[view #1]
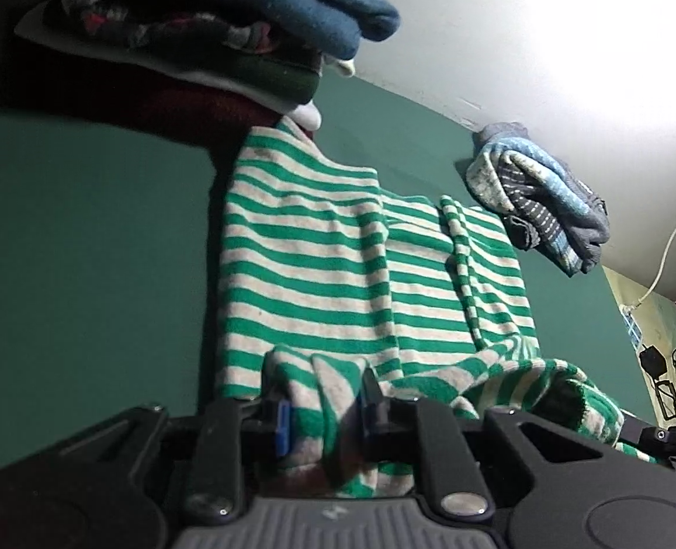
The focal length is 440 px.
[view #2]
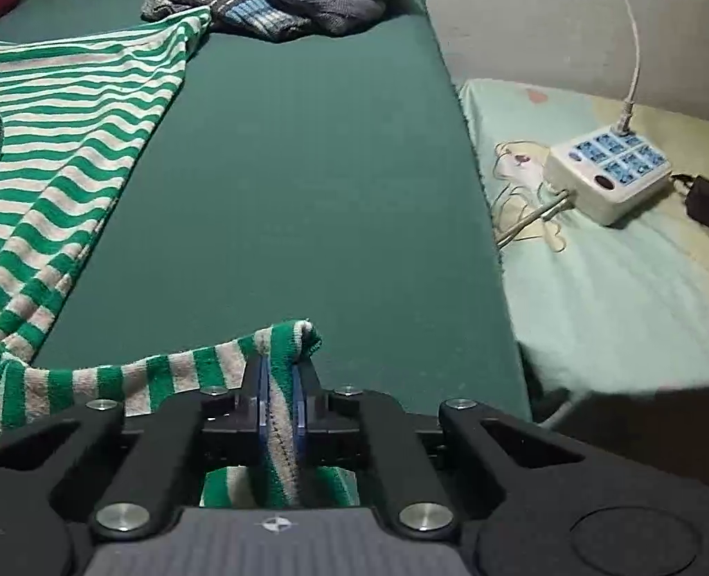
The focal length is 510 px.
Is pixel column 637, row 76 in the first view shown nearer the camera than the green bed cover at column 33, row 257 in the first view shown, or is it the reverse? The green bed cover at column 33, row 257 in the first view shown.
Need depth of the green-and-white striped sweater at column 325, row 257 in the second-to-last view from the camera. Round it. 29 centimetres.
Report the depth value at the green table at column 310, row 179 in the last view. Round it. 26 centimetres.
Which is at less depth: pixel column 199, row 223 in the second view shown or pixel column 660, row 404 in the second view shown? Pixel column 199, row 223 in the second view shown.
